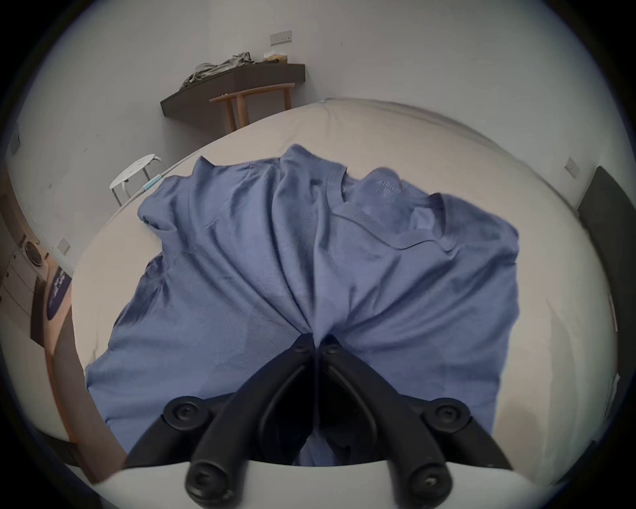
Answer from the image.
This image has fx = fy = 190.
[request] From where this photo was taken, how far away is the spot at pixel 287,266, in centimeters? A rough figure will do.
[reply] 14 cm
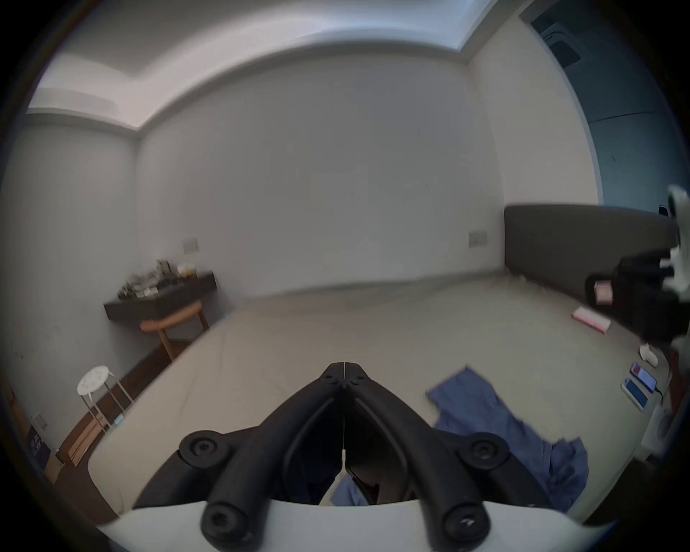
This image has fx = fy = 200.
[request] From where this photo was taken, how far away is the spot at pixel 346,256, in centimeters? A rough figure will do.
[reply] 134 cm
